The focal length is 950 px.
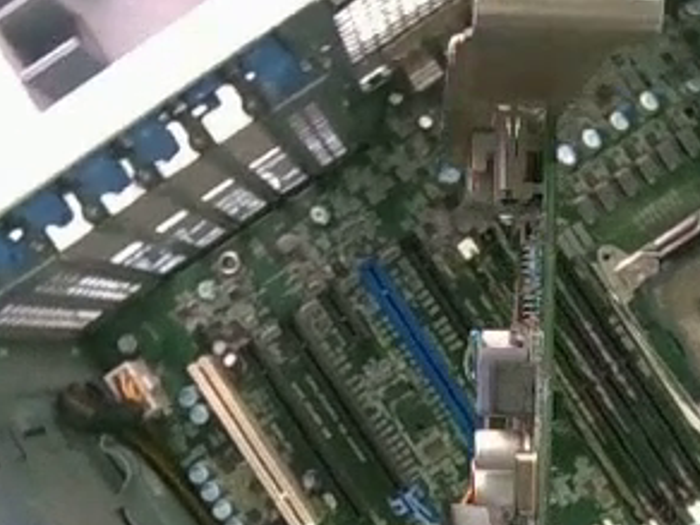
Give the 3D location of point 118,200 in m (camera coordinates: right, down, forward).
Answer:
(-0.072, -0.019, 0.310)

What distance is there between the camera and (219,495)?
401 mm

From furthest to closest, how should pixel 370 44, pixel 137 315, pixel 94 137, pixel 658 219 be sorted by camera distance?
pixel 137 315
pixel 658 219
pixel 370 44
pixel 94 137

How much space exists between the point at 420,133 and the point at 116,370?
0.166m

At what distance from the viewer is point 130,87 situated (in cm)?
26.8

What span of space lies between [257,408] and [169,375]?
4.1 centimetres

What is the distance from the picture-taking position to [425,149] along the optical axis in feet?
1.343

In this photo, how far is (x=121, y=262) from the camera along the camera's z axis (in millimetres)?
360

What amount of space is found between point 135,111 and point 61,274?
0.288 feet

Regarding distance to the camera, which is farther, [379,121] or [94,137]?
[379,121]

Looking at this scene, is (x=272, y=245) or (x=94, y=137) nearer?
(x=94, y=137)

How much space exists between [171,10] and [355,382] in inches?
7.35

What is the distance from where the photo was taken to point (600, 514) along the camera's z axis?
1.264 feet

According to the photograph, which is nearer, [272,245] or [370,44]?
[370,44]

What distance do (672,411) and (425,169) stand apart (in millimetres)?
147

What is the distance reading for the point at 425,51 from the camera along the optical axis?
39.6 cm

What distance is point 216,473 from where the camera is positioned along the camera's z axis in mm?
406

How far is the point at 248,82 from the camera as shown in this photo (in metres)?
0.306

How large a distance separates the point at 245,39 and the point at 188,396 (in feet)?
0.609

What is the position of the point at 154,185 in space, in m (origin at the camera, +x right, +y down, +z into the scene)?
(-0.061, -0.024, 0.311)

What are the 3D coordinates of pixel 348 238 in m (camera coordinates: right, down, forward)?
(0.000, -0.010, 0.411)

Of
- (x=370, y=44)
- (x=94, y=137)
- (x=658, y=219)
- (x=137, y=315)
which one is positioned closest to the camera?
(x=94, y=137)

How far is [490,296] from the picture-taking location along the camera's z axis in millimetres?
399
